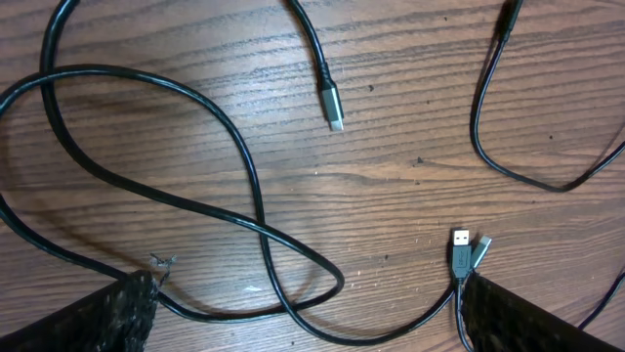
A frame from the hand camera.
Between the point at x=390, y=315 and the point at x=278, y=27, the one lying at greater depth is the point at x=390, y=315.
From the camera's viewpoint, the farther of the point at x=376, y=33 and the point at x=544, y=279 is the point at x=544, y=279.
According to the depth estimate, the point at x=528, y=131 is 26.4 cm from the camera.
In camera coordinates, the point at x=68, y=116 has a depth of 16.3 cm.
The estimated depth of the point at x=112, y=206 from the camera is 17.8 cm.
